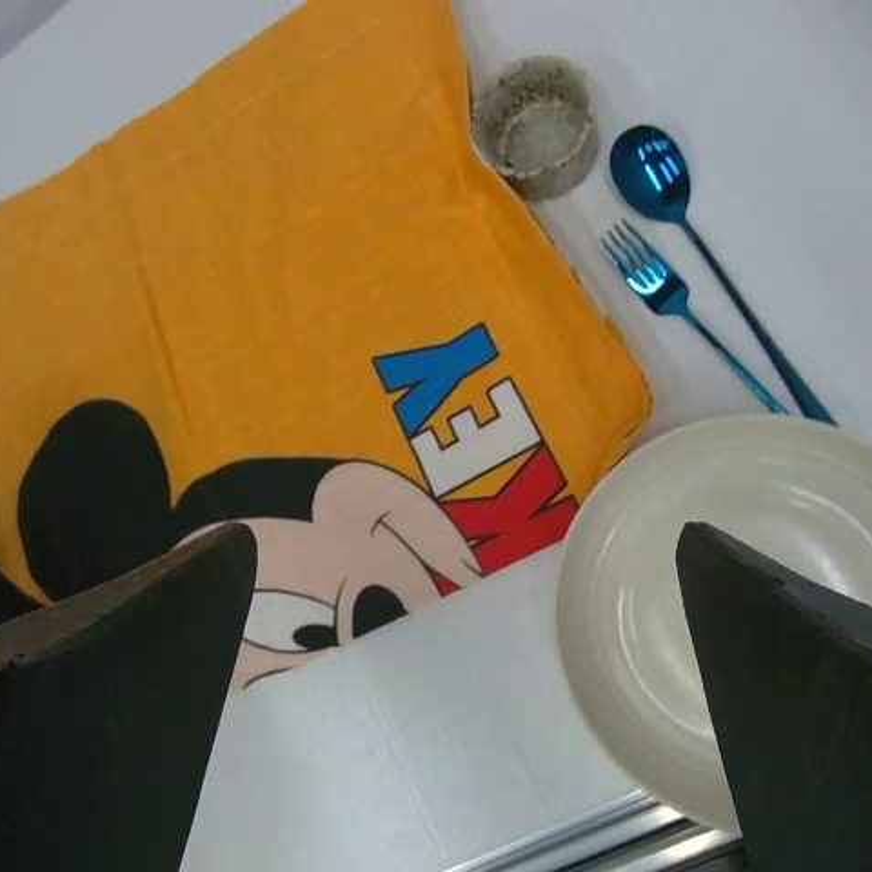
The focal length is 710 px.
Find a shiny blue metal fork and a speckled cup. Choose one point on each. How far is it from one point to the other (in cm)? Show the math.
Shiny blue metal fork: pixel (640, 264), depth ≈ 39.5 cm
Speckled cup: pixel (536, 131), depth ≈ 42.4 cm
Offset in the image plane ≈ 10.3 cm
Depth offset = 42.4 - 39.5 = 2.9 cm
Total distance = √(offset in the image plane² + depth offset²) = √(10.3² + 2.9²) = 10.7 cm
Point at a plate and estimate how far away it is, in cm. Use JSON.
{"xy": [798, 489], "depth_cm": 35.9}
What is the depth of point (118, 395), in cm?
49.6
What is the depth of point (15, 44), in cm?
58.4
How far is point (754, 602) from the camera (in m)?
0.110
